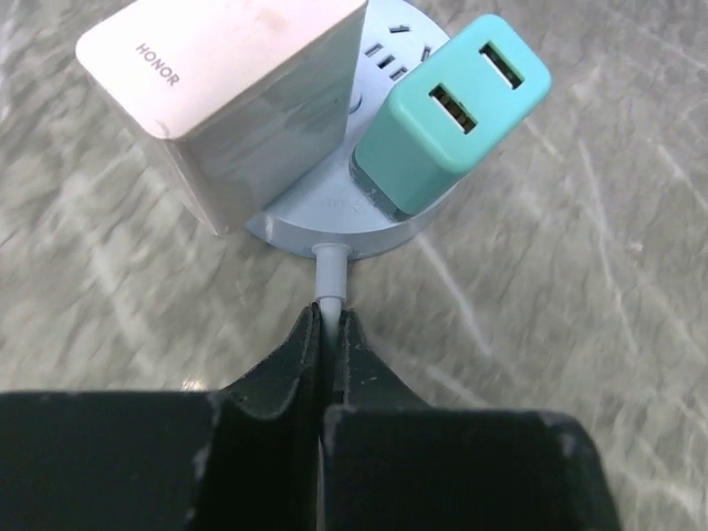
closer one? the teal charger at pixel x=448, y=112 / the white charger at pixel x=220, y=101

white charger

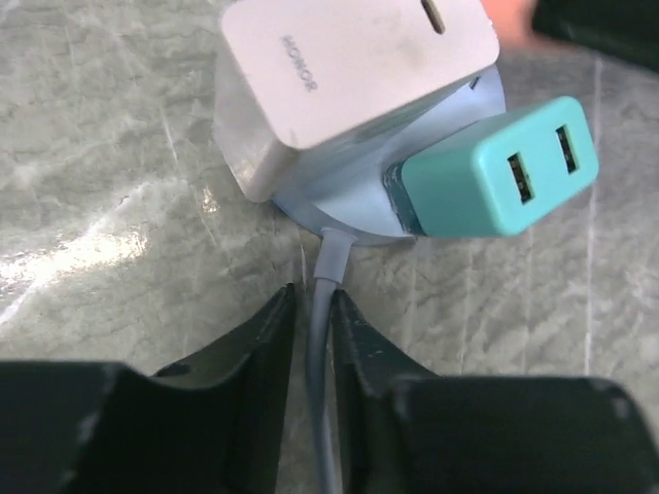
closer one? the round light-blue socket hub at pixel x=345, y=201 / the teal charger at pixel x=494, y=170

teal charger

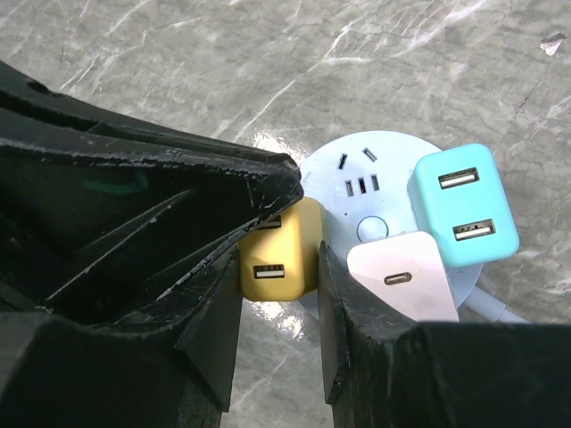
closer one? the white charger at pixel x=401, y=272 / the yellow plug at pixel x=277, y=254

white charger

